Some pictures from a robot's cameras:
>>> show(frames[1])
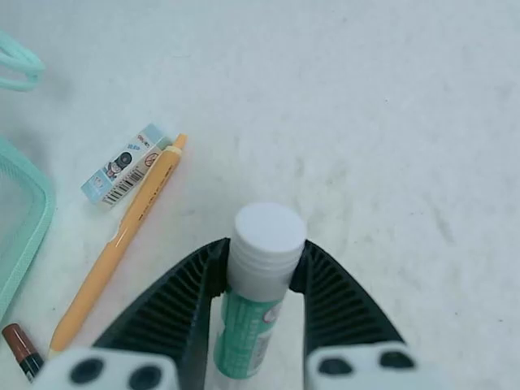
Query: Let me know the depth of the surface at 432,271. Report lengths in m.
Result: About 0.192 metres.
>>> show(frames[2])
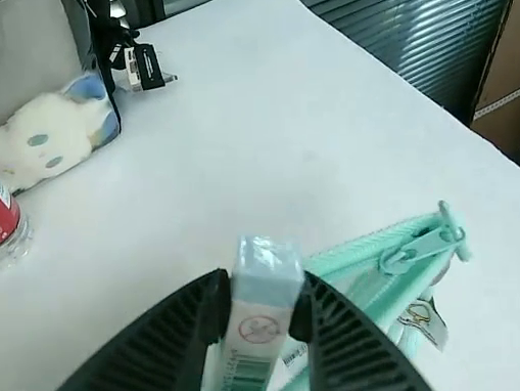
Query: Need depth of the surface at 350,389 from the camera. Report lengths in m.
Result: About 0.087 metres.
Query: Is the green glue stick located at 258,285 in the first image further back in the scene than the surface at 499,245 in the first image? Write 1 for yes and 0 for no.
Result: 0
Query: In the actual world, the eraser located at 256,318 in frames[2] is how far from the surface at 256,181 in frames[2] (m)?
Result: About 0.297 metres.
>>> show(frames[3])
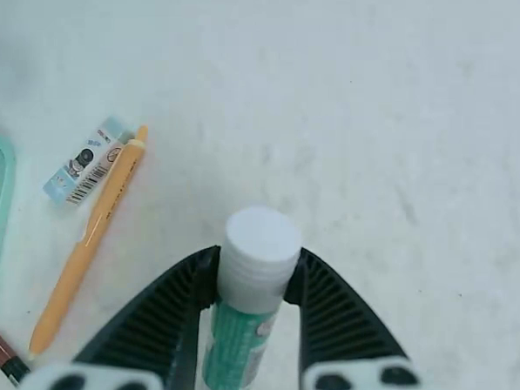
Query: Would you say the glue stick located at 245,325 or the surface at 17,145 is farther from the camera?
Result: The surface at 17,145.
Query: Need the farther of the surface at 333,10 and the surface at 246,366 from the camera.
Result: The surface at 333,10.
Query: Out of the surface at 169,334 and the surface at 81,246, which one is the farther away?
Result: The surface at 81,246.
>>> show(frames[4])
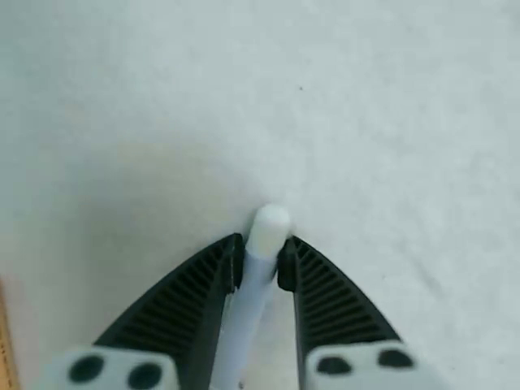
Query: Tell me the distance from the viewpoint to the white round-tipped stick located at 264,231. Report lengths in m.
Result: About 0.133 metres.
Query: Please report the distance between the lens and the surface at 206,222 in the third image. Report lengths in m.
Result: About 0.222 metres.
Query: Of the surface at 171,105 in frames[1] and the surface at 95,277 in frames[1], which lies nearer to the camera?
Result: The surface at 95,277 in frames[1].
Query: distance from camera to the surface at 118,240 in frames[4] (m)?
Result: About 0.144 metres.
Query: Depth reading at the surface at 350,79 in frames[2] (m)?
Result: About 0.502 metres.
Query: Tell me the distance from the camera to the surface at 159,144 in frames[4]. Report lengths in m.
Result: About 0.131 metres.
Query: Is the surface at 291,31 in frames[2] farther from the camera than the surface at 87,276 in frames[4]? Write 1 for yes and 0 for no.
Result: 1
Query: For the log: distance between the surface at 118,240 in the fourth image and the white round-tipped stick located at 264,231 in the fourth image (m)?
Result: About 0.059 metres.
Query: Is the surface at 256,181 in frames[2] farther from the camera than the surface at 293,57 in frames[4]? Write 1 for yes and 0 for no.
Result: 1
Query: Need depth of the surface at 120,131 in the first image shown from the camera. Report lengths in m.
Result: About 0.267 metres.
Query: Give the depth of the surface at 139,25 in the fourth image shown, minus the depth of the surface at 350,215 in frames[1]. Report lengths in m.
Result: -0.093 metres.
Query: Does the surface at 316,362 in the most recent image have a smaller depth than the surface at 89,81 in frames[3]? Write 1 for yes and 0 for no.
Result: 1
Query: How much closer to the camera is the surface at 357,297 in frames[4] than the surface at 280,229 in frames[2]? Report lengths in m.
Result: 0.297 metres.
